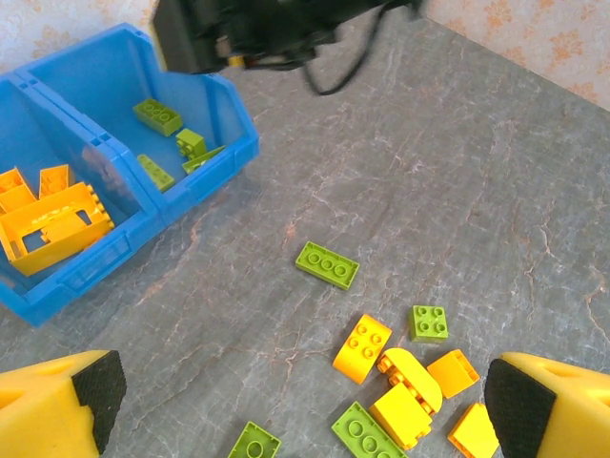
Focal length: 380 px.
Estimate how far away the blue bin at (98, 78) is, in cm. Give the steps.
Actual size ≈ 25.1 cm
Opposite edges: (86, 41), (226, 181)
Apparent size = √((226 - 86)² + (181 - 41)²) = 198 px
Depth = focal length · actual size / apparent size = 380 · 25.1 / 198 = 48.2 cm
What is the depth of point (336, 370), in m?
0.358
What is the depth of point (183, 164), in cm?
47.8
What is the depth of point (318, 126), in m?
0.557
